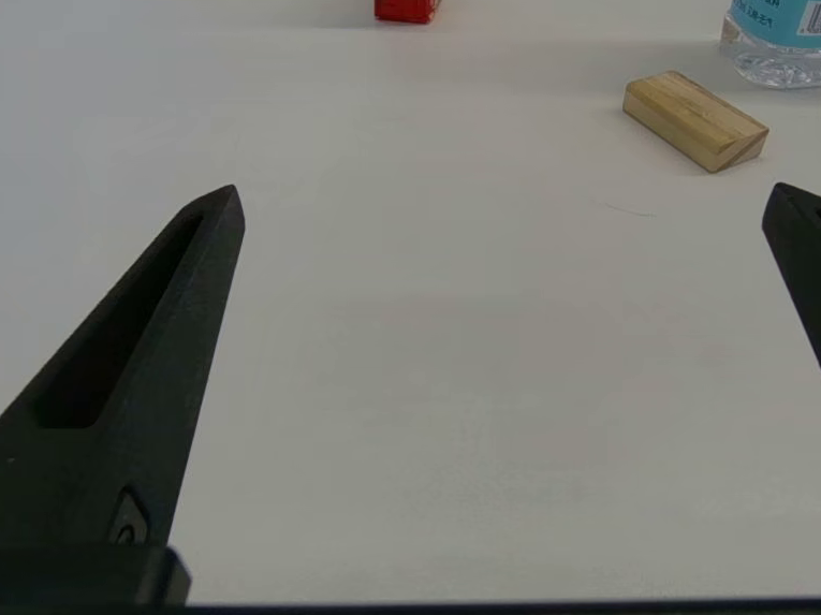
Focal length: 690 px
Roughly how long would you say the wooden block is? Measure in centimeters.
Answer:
6.6
